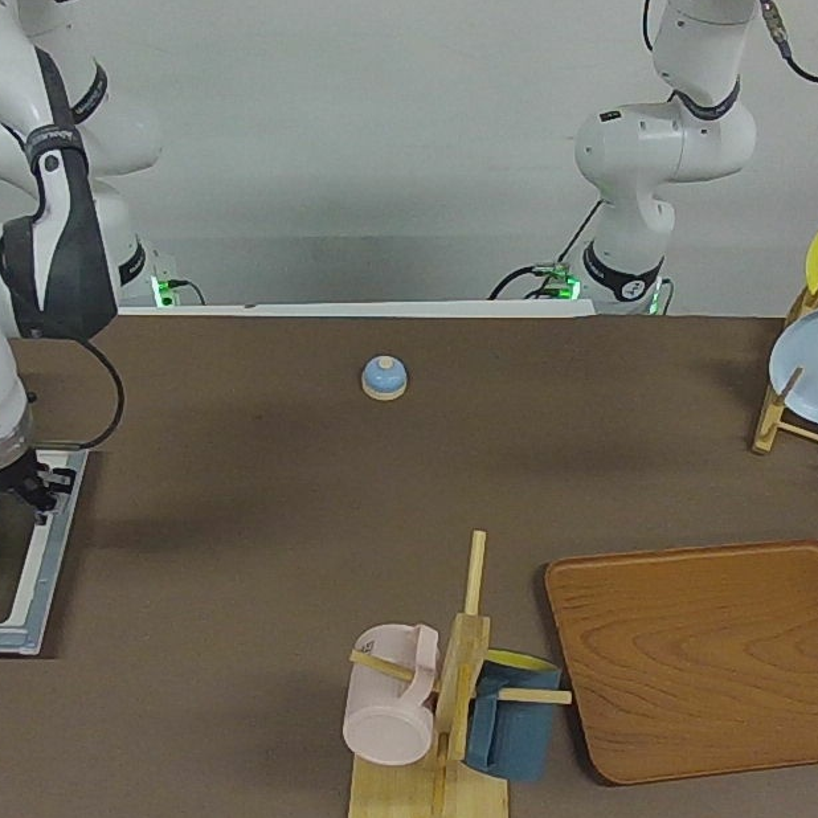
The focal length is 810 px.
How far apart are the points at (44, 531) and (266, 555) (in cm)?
26.5
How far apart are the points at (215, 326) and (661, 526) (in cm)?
69.3
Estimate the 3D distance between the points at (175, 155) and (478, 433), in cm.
99.5
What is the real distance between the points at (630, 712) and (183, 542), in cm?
55.7
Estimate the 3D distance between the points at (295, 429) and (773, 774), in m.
0.69
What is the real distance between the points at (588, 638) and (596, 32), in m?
1.19
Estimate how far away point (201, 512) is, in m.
1.04
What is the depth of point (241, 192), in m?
1.77
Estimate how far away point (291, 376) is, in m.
1.17
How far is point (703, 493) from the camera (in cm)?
105.9
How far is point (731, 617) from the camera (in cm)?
95.3
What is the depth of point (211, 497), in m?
1.05
